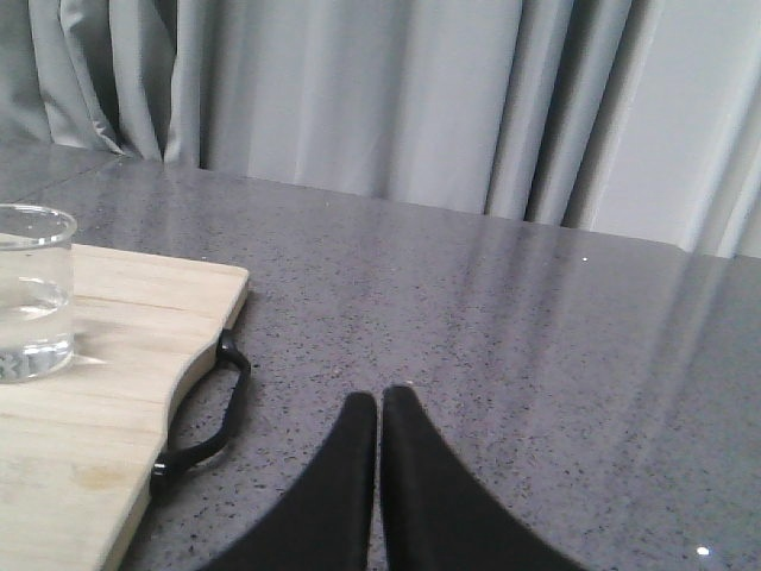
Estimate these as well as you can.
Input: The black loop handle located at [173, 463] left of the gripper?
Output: Yes.
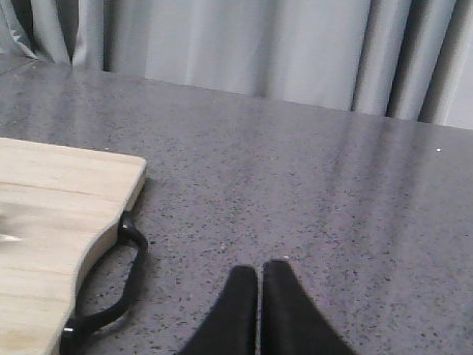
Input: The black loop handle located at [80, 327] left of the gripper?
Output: Yes.
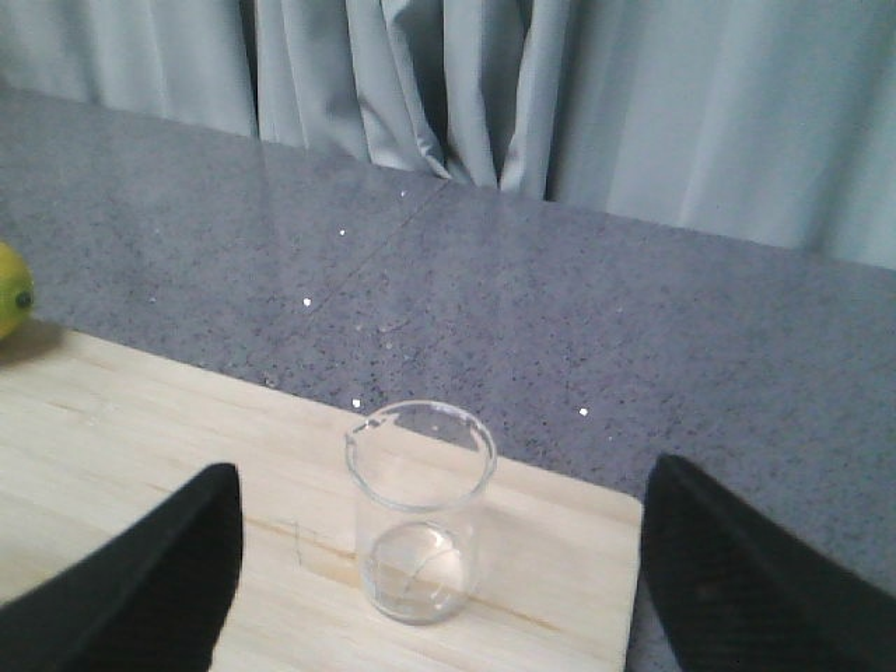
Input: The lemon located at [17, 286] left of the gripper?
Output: Yes.
